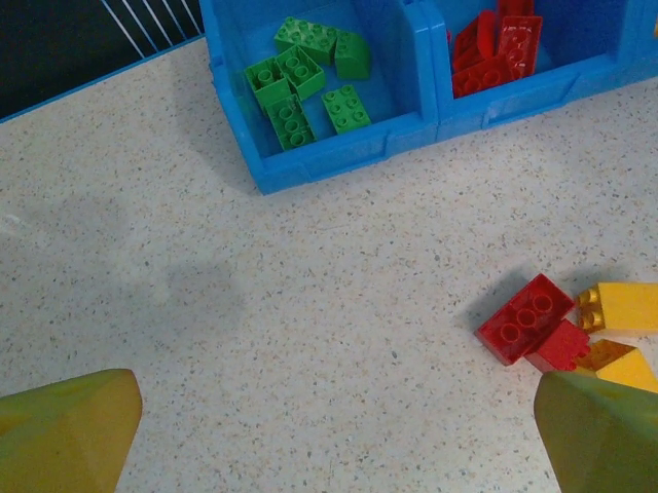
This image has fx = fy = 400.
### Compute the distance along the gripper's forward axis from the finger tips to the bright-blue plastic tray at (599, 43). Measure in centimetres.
28.9 centimetres

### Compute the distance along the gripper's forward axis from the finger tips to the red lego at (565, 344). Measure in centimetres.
14.0 centimetres

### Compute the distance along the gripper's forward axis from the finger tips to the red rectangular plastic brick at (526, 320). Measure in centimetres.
16.2 centimetres

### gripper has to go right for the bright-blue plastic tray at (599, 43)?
yes

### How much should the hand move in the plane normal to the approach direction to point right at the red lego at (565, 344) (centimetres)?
15.3 centimetres to the right, 10.5 centimetres down

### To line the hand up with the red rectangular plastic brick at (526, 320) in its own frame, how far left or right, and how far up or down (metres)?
0.136 metres to the right, 0.103 metres down

